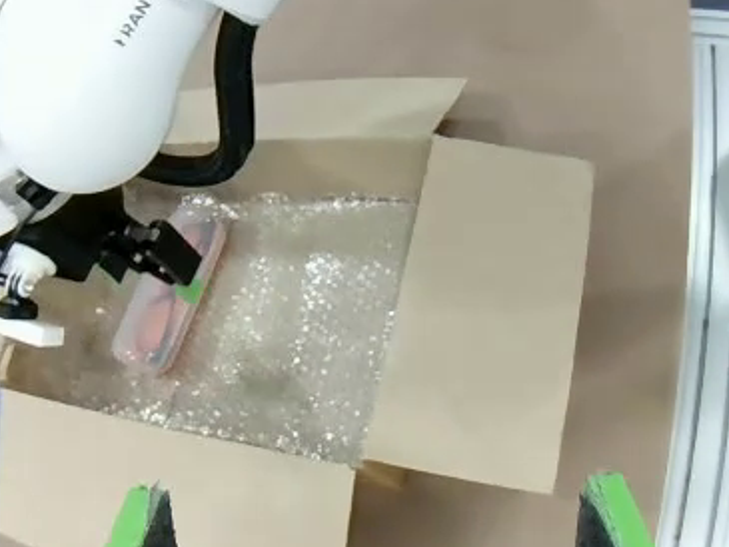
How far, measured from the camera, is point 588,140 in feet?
1.997

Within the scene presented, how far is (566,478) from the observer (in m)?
0.500

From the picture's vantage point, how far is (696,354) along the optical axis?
0.641 m

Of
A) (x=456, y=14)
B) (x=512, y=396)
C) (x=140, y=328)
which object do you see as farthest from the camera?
(x=456, y=14)

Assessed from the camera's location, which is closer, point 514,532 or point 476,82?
point 514,532

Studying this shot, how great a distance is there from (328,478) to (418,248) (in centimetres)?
16.5

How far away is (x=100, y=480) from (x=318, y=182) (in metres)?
0.314

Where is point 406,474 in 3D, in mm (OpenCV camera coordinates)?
(32, 154, 541)

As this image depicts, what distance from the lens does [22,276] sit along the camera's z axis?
47.5 cm

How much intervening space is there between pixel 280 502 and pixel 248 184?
31.6 centimetres

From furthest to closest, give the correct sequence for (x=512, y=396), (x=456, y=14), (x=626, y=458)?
(x=456, y=14), (x=626, y=458), (x=512, y=396)

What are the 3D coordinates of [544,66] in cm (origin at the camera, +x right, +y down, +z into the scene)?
(17.1, -19.8, 65.8)

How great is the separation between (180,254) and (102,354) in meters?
0.186

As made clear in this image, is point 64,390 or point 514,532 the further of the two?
point 64,390

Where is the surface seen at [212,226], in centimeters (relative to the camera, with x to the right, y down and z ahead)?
(-14.1, -4.4, 66.3)

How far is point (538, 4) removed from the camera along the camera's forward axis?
2.269 feet

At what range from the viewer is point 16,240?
47.2 cm

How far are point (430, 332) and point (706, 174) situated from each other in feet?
1.408

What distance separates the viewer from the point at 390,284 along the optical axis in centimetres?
60.1

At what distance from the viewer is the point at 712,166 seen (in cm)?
71.4

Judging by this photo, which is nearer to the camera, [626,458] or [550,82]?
[626,458]

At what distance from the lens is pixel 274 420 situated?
0.580 metres

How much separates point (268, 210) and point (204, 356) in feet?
0.492
